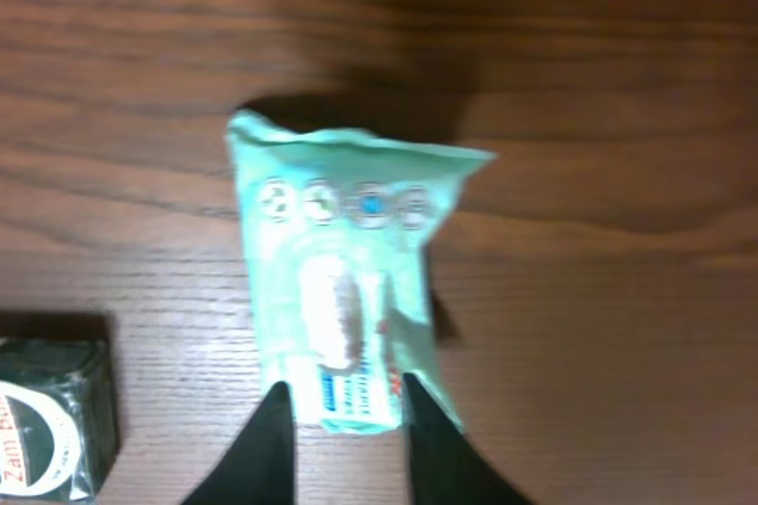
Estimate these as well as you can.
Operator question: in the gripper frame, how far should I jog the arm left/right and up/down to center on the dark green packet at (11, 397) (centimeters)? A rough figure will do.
Left: 12 cm; down: 5 cm.
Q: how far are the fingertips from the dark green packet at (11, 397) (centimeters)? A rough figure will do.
14 cm.
